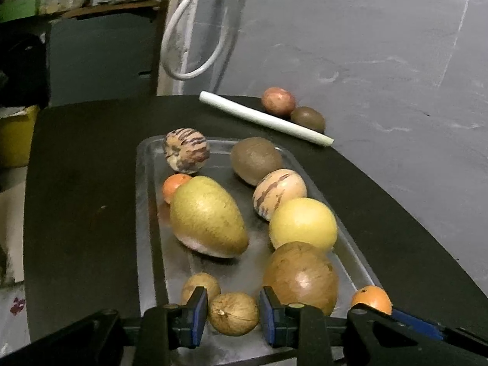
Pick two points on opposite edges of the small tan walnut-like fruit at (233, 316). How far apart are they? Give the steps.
Physical span: about 2.3 cm
Edges: (233, 292), (233, 336)
Span in the image = 336 - 292 = 44 px
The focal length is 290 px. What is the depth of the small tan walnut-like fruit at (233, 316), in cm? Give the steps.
Distance = focal length * physical span / span in the image = 290 * 2.3 / 44 = 15.2 cm
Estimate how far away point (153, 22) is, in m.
0.84
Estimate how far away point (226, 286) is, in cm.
21.7
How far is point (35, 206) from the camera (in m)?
0.23
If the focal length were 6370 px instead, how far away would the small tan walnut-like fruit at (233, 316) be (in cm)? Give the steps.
Distance = focal length * physical span / span in the image = 6370 * 2.3 / 44 = 333.0 cm
